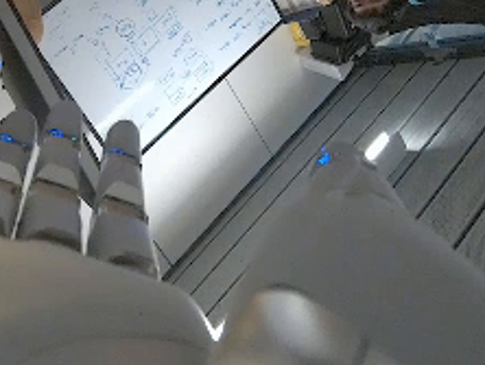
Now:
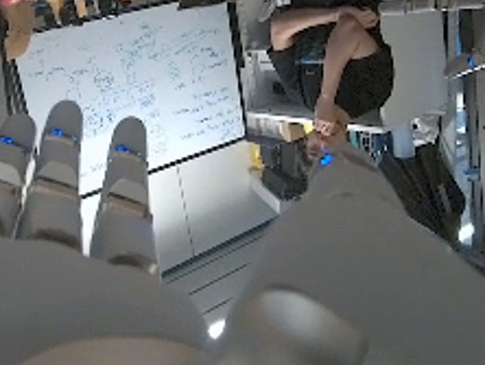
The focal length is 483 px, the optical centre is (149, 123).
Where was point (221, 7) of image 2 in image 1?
out of view
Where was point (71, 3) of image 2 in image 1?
out of view
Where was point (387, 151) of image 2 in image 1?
out of view
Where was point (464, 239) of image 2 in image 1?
out of view
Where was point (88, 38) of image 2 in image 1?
out of view
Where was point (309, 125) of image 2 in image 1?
out of view
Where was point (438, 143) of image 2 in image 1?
out of view
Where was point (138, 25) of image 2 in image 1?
out of view
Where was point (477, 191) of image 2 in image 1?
out of view
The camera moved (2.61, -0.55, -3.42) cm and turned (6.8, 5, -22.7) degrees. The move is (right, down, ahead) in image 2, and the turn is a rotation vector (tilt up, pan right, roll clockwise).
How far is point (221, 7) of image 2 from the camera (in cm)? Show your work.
Match in image 1: out of view, so can't triangulate
Estimated depth ≈ 243.9 cm
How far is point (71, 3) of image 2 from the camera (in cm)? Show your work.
Match in image 1: out of view, so can't triangulate
Estimated depth ≈ 107.9 cm
